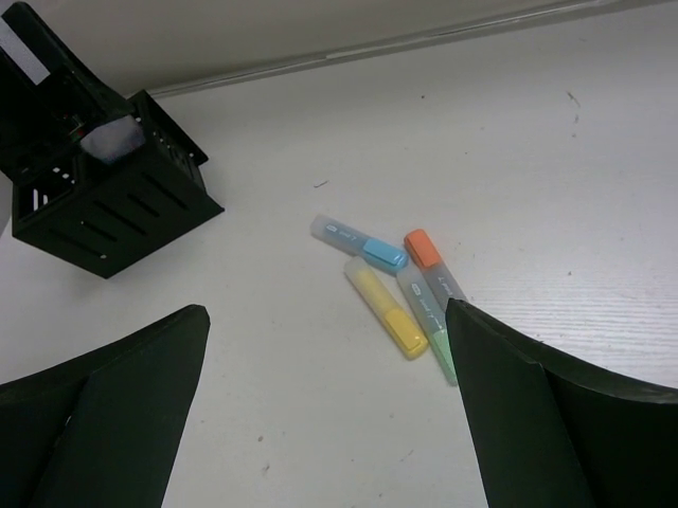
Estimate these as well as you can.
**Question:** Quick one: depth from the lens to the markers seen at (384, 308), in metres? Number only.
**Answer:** 0.400

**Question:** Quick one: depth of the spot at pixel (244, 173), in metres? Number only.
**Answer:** 0.553

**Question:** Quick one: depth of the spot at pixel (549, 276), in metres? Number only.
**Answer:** 0.378

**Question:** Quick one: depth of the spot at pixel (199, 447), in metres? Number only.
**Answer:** 0.415

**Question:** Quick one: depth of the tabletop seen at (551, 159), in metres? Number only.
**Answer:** 0.425

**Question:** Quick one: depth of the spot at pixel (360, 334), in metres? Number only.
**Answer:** 0.411

